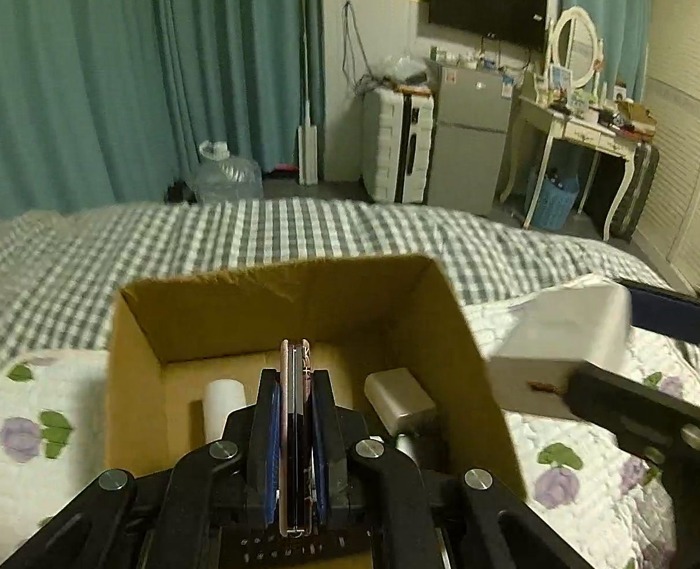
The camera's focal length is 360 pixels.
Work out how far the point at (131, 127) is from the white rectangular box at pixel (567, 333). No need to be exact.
~179 centimeters.
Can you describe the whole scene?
An open cardboard box with a few items inside sits on a bed, with a gripper holding a slim object above it and a second gripper holding a white box to the right. Behind the bed are teal curtains, a large clear water bottle, a white suitcase and a small grey fridge. A white dressing table with an oval mirror stands at the back right.
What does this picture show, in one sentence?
A black gripper holds a thin phone-like object over an open cardboard box on a bed, while another gripper at the right holds a white box.
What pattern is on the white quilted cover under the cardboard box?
Purple flowers with green leaves
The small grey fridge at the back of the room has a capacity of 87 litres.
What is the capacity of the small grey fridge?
The small grey fridge has a capacity of 87 litres.
